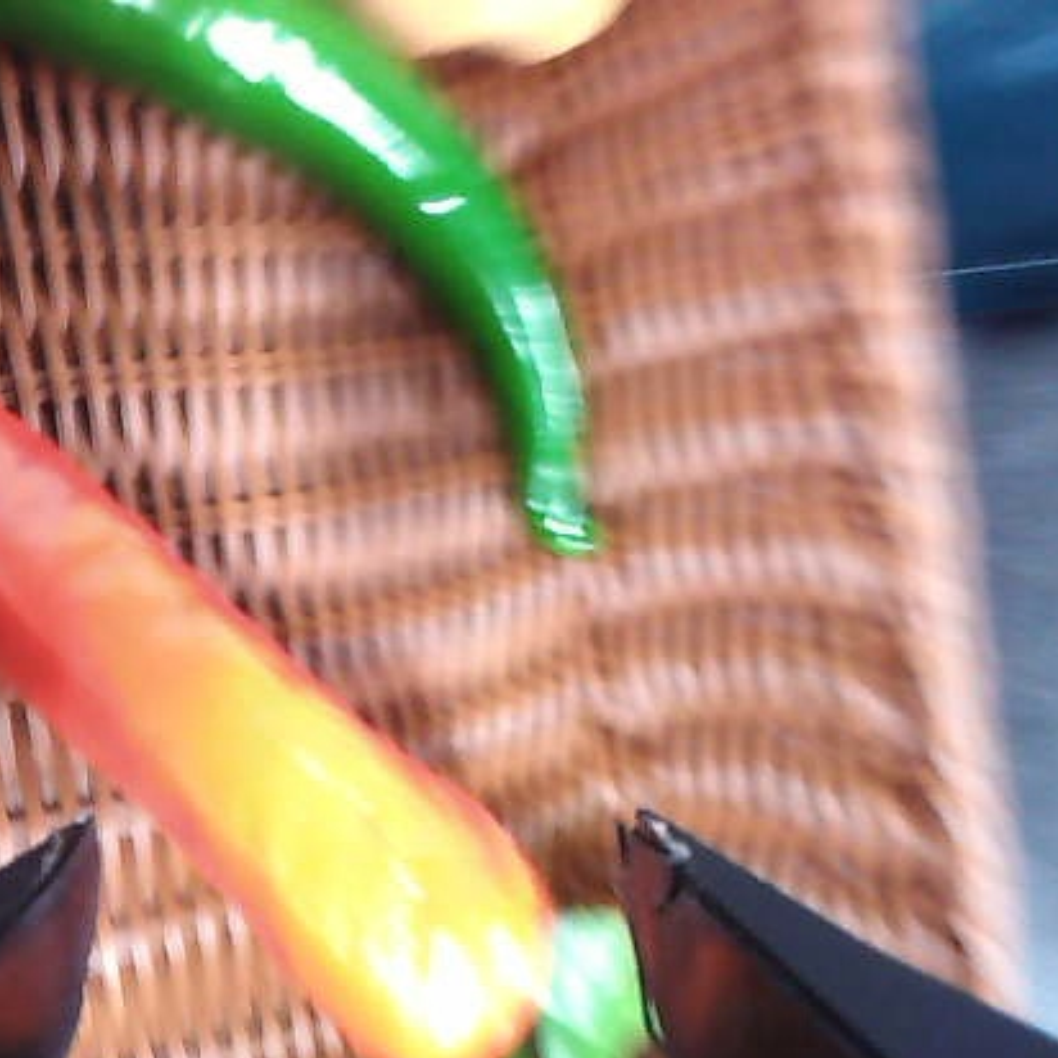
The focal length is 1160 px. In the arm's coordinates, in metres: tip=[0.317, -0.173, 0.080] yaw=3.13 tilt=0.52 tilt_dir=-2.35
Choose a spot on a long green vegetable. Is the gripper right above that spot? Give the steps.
Long green vegetable: at (286, 75)
Going straight down, the gripper lands at: (311, 826)
Gap right in the image ≈ 0.003 m
Gap up in the image ≈ 0.104 m
Image right, in the arm's axes = (cos(yaw), sin(yaw)) = (cos(3.13), sin(3.13)) = (-1.000, 0.012)
Image up, in the arm's axes = (-sin(yaw), cos(yaw)) = (-0.012, -1.000)
Move = gap right * image right + gap up * image up = 0.003 * (-1.000, 0.012) + 0.104 * (-0.012, -1.000) = (-0.004, -0.104) m
New position = tip + move = (0.317, -0.173) + (-0.004, -0.104) = (0.313, -0.277) m
Length of the move = sqrt((-0.004)^2 + (-0.104)^2) = 0.104 m
Lined up (within 0.02 m)? 0.104 >= 0.02, so no
